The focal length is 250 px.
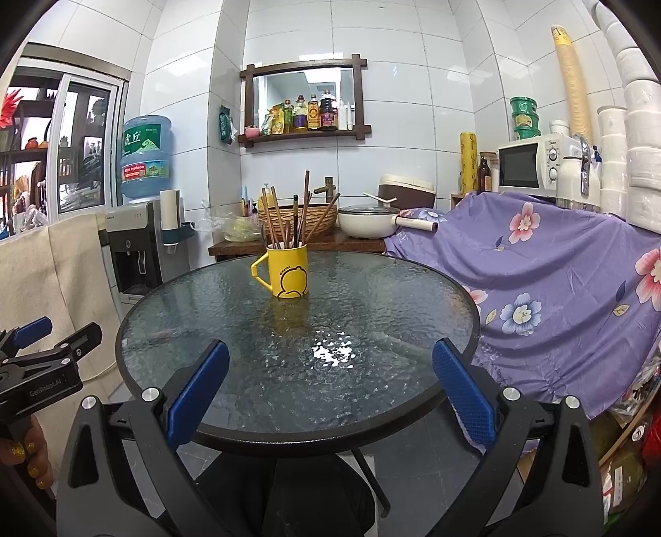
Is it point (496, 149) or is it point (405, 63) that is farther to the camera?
point (405, 63)

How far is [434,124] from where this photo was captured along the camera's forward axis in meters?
1.284

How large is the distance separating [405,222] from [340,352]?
30.91 inches

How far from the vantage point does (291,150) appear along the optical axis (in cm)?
138.5

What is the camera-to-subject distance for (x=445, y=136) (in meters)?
1.299

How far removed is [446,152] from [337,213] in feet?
2.763

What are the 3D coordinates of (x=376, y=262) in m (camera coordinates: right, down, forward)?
(0.141, -0.011, 0.762)

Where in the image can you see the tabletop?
[372, 330]

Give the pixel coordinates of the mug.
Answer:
(286, 271)

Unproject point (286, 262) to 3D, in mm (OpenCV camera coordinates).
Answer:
(-87, -8, 502)

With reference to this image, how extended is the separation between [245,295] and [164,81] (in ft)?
4.455

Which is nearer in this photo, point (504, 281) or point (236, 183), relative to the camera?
point (504, 281)

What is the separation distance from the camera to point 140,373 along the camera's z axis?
0.866ft

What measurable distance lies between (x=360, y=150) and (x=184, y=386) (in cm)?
149.6

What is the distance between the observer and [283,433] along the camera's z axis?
0.202m

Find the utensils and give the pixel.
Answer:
[288, 223]

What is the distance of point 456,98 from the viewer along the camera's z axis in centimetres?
120.8

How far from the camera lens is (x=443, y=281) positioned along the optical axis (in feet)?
1.906

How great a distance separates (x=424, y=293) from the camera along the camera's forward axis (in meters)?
0.521

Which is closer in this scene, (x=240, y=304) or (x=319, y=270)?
(x=240, y=304)
